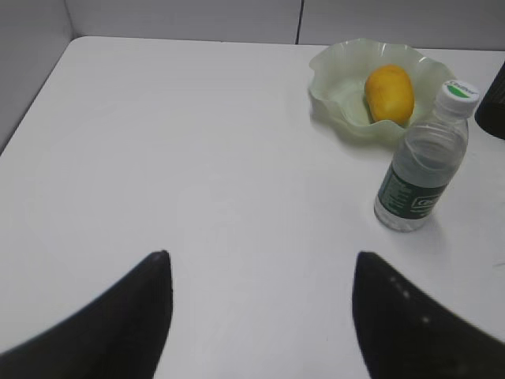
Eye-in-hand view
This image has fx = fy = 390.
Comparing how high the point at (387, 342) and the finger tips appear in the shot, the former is lower.
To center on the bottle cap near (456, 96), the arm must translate right.
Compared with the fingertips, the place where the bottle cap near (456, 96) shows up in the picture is higher.
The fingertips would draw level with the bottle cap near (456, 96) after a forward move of 8.7 in.
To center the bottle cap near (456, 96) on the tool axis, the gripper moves 6.3 in to the right and 0.9 in up.
